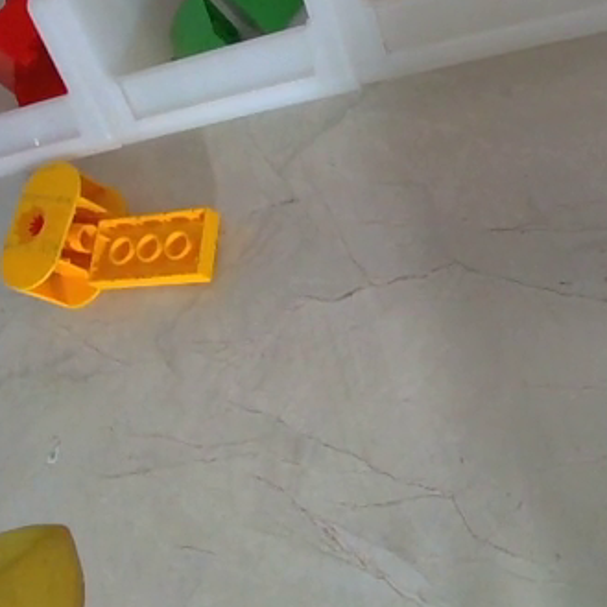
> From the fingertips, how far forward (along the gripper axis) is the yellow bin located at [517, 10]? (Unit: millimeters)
204
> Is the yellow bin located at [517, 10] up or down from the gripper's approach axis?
up
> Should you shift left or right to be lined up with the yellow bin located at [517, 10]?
right
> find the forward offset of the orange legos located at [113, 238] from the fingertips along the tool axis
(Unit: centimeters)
24.8
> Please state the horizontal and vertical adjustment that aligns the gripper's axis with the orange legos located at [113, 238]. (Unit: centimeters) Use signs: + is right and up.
-12.8, -5.7
